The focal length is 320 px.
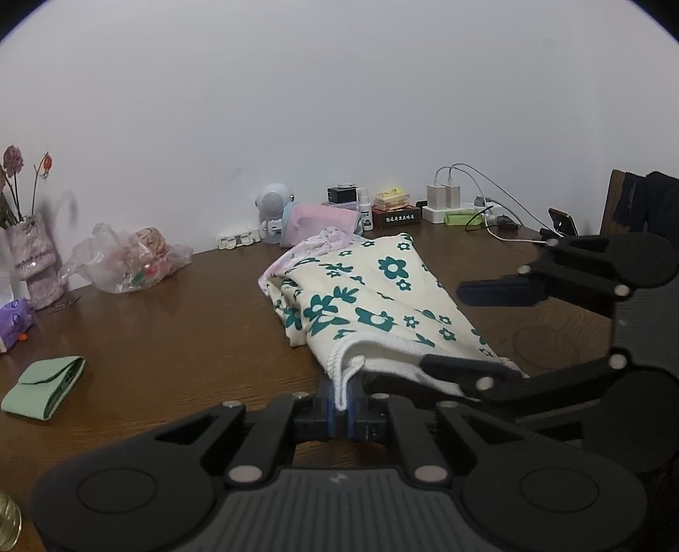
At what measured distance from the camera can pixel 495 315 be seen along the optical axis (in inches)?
13.10

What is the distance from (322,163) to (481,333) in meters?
0.560

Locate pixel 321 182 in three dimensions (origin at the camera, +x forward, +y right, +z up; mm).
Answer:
(707, -51, 295)

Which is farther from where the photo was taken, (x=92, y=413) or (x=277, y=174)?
(x=277, y=174)

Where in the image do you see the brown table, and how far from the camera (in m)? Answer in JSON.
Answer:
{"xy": [169, 340], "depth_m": 0.351}

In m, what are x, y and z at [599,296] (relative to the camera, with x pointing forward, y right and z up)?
(0.114, 0.123, 0.006)

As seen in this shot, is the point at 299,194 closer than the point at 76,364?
No

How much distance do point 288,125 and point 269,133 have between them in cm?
4.7

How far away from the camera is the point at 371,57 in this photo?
0.586 meters

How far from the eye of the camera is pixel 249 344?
330mm

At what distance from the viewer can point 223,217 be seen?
2.248 ft

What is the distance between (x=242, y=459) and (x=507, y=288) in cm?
15.7

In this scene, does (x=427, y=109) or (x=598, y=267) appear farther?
(x=427, y=109)

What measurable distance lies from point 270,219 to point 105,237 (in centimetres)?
36.1

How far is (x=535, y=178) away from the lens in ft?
2.692

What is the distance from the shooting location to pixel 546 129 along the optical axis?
0.749 m

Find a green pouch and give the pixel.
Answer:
[42,389]

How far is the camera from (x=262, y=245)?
670mm

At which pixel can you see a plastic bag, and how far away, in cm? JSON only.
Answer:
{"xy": [127, 263], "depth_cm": 51.1}

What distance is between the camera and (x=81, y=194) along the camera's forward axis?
55.2 cm

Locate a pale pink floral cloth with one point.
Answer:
(313, 251)
